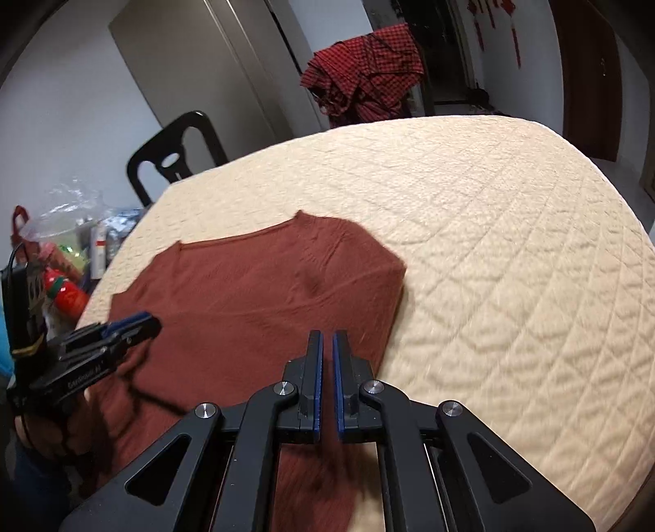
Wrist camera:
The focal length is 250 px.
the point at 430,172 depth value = 22.8 cm
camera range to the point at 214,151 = 65.2 cm
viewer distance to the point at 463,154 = 23.1 cm
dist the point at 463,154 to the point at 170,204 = 57.3 cm
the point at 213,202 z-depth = 37.2 cm
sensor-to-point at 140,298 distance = 26.0 cm
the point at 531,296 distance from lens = 11.8 cm
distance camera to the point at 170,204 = 48.8 cm
